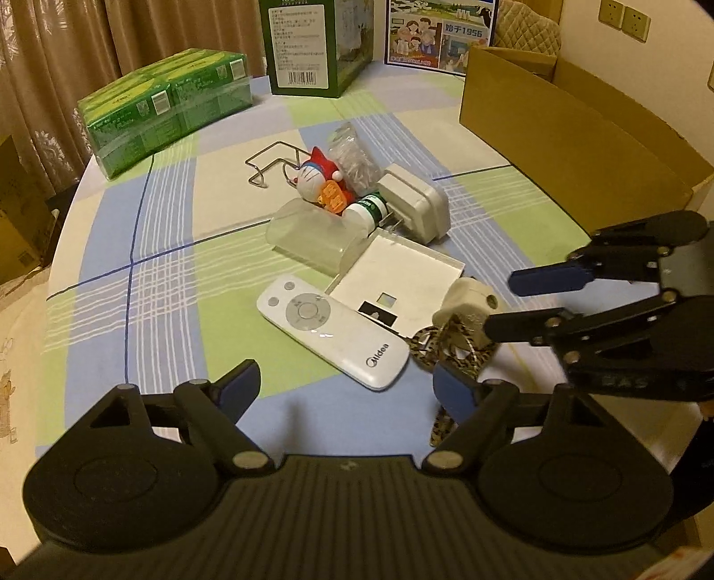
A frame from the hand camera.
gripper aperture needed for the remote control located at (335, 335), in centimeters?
4.2 cm
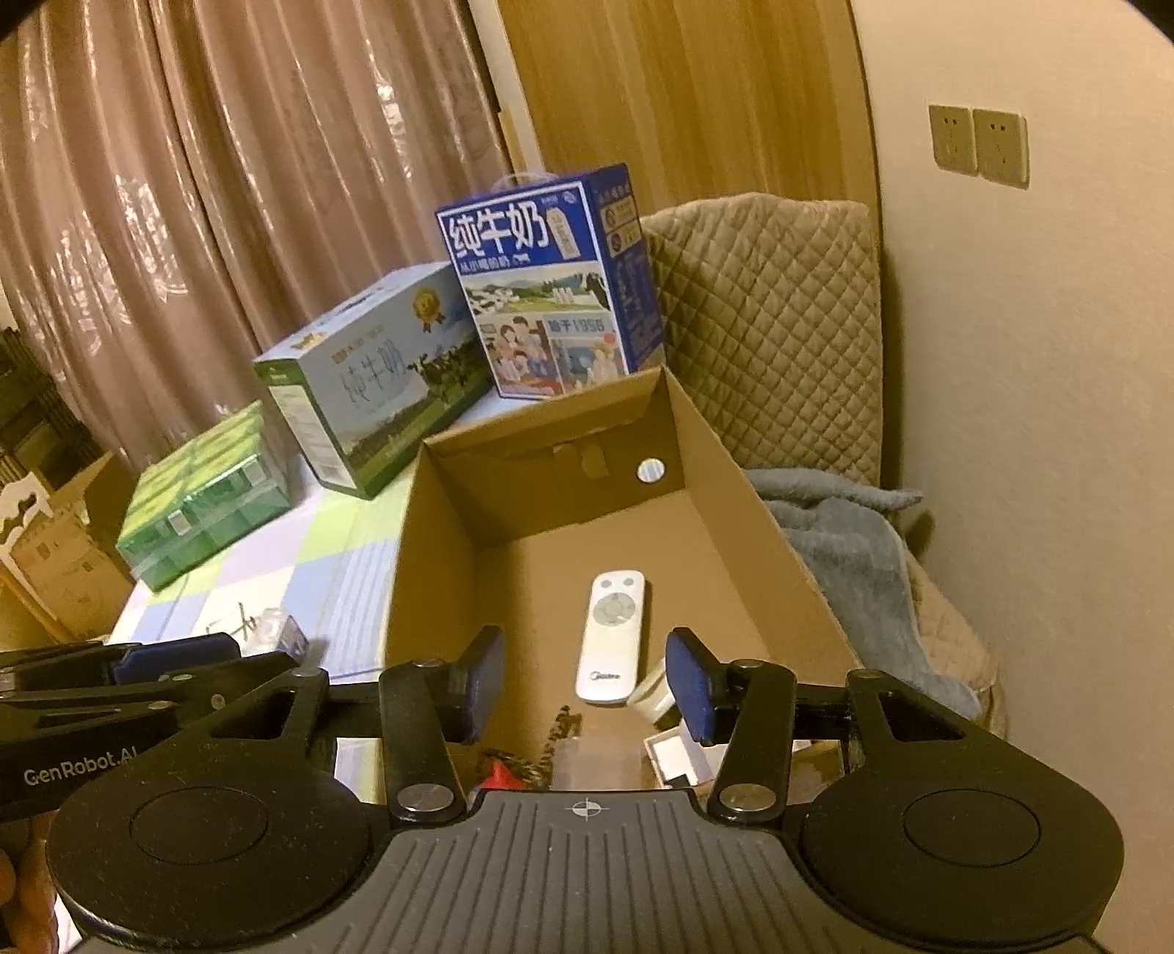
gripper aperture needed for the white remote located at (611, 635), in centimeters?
4.3 cm
